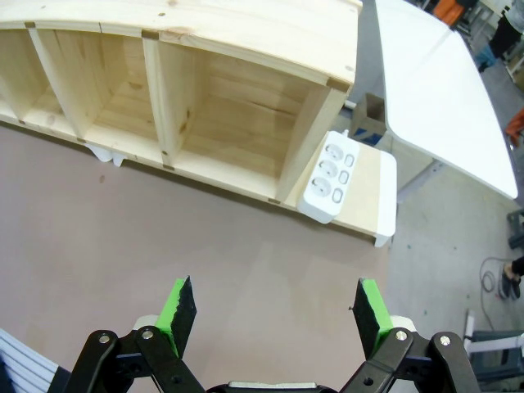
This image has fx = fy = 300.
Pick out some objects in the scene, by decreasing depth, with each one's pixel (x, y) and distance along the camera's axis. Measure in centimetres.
1. cardboard box: [368, 121]; 179.9 cm
2. white table: [439, 105]; 87.8 cm
3. wooden shelf unit: [236, 100]; 55.9 cm
4. white power strip: [322, 200]; 48.5 cm

